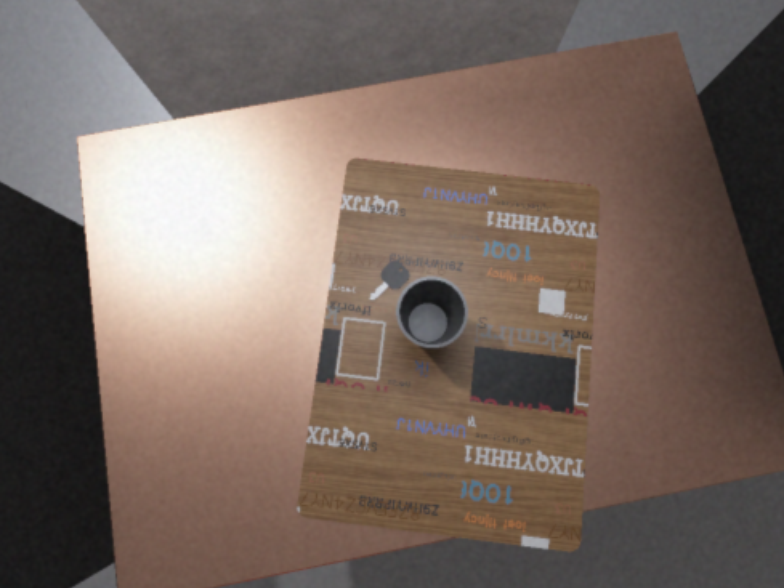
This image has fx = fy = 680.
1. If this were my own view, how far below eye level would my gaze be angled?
roughly 82°
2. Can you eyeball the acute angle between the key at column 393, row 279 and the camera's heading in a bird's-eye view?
roughly 49°
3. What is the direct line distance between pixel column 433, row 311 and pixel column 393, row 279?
roughly 2.2 inches
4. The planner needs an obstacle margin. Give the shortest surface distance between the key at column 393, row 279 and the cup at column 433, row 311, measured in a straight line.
roughly 1.0 inches
